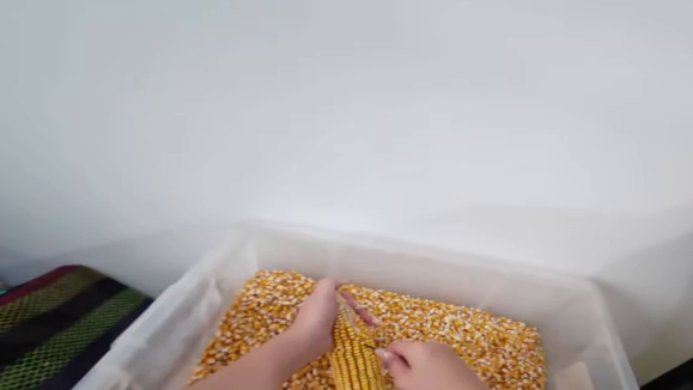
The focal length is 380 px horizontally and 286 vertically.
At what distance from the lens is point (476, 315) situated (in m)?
0.53

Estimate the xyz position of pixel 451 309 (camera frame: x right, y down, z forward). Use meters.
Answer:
(0.157, 0.230, 0.527)

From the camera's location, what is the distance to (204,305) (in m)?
0.44

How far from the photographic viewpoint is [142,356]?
14.03 inches

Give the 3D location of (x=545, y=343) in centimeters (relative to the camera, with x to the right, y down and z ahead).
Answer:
(29.8, 29.9, 49.0)

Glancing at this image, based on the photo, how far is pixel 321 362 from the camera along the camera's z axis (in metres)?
0.47

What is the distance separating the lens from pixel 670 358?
1.787 ft

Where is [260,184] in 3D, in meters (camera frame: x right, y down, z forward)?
(-0.181, -0.021, 0.921)

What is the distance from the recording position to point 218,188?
3.002ft

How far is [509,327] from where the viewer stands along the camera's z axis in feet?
1.69

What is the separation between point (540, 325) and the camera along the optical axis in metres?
0.53

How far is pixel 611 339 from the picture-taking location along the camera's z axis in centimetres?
35.9

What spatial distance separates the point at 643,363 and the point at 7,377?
3.218 feet
